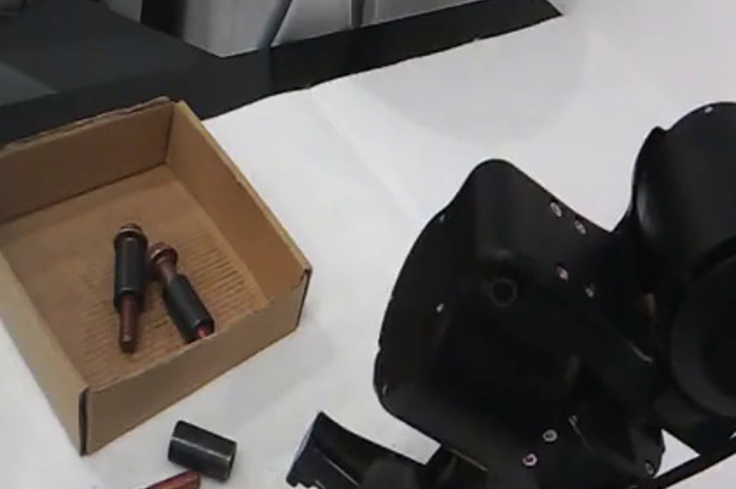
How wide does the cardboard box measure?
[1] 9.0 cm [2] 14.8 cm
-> 2
